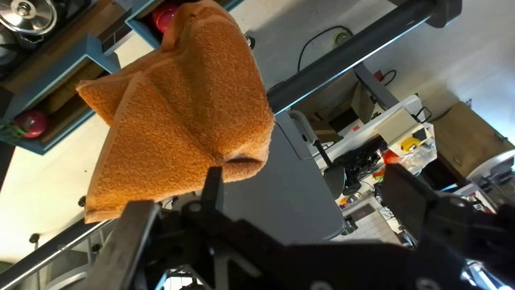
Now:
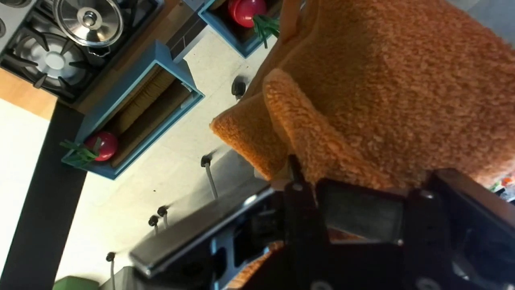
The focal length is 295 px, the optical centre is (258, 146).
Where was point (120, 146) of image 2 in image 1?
[49, 124]
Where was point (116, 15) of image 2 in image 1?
[50, 8]
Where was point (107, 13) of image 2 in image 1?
[40, 3]
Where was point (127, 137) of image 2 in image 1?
[58, 117]
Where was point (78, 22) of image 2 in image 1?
[10, 9]
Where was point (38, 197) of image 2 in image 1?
out of view
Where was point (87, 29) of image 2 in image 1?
[20, 17]
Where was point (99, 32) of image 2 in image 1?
[32, 21]
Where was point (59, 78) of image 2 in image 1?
out of view
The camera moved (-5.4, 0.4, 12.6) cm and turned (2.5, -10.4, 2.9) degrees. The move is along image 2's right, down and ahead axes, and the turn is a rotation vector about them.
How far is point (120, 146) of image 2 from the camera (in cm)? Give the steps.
In image 1: (49, 124)
Lens distortion: small
With the camera's turn undone = (49, 124) rotated by (-2.5, 10.4, -2.9) degrees = (121, 147)
Parallax in x = 121 - 120 = 1 px, too small to triangulate
Depth by eye ≈ 56.1 cm
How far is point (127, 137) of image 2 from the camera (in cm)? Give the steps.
In image 1: (58, 117)
Lens distortion: small
With the camera's turn undone = (58, 117) rotated by (-2.5, 10.4, -2.9) degrees = (128, 140)
Parallax in y = 140 - 137 = 3 px, too small to triangulate
Depth by eye ≈ 56.1 cm
